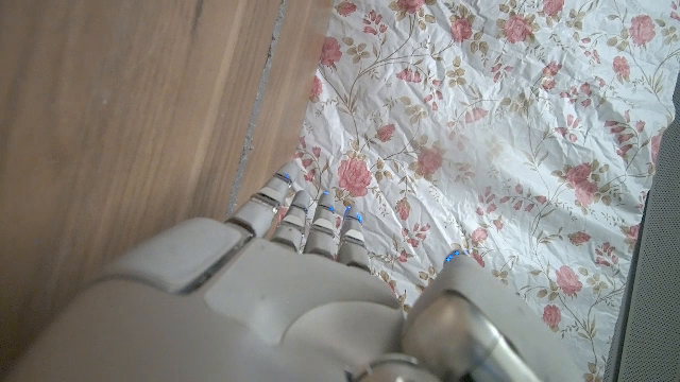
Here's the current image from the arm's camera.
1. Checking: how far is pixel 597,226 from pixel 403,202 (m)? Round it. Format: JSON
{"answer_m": 0.45}
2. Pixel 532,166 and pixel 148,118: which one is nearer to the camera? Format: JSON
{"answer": "pixel 148,118"}
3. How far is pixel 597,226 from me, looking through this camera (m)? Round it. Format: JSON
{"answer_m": 0.54}
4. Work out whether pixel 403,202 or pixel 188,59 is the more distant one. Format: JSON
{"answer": "pixel 403,202"}
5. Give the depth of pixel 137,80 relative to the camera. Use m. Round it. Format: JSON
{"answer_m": 0.12}
